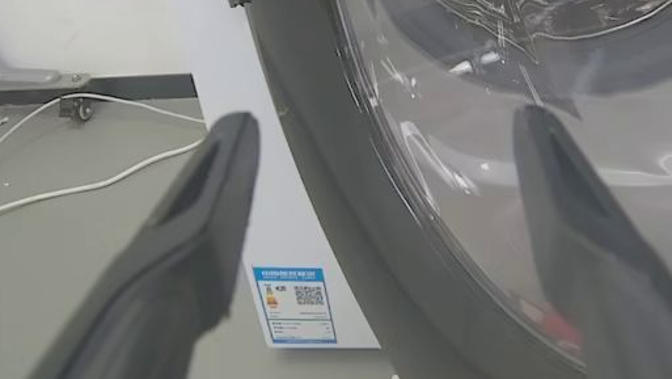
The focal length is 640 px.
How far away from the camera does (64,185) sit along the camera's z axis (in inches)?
43.28

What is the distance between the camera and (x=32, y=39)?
124.4cm

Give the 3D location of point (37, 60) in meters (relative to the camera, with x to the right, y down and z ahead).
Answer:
(-0.569, -0.248, 1.272)

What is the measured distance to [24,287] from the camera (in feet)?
3.033

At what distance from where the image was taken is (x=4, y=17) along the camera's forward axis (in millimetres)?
1220

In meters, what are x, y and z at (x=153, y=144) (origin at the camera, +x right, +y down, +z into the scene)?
(-0.313, -0.080, 1.157)

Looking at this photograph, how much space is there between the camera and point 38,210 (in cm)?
105.4

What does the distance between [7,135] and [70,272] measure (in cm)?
45.7

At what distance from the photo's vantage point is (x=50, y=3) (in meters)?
1.185

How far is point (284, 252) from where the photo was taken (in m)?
0.627

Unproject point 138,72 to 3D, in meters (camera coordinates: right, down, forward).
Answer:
(-0.376, -0.224, 1.255)

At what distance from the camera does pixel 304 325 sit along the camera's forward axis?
691 mm

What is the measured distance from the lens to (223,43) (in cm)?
49.3
